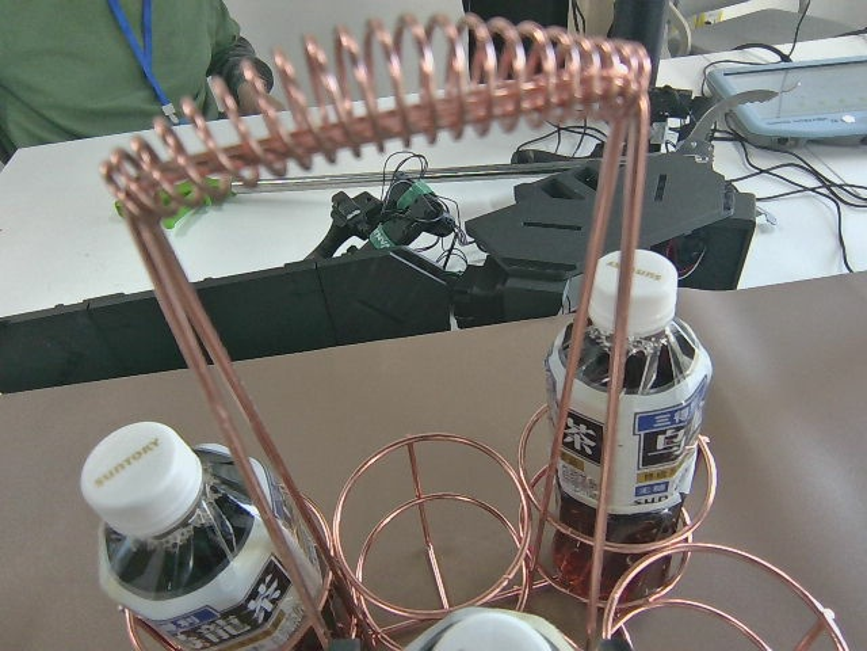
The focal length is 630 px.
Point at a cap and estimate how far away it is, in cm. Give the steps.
Position in the image: (142, 474)
Opposite edges: (104, 438), (179, 520)
Apparent size = √((179 − 104)² + (520 − 438)²) = 111 px
True size ≈ 3.4 cm
Distance = focal length × true size ÷ apparent size = 630 × 3.4 ÷ 111 = 19.3 cm
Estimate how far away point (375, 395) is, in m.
0.477
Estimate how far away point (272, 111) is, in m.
0.106
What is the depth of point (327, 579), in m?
0.260
